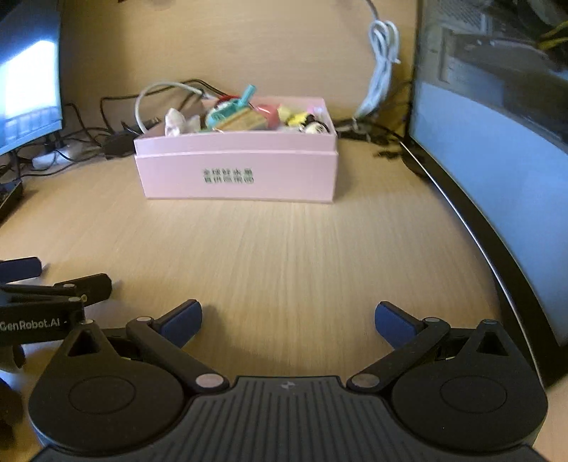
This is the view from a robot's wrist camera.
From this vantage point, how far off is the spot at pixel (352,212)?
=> 0.242 meters
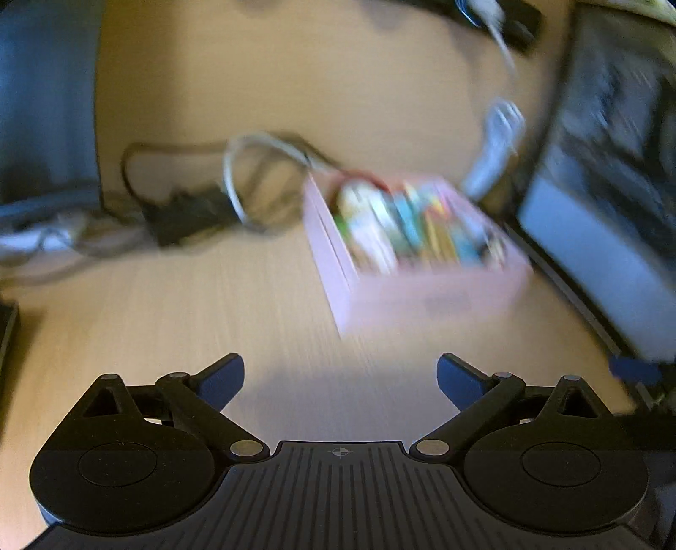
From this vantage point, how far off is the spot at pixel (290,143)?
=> 0.370 meters
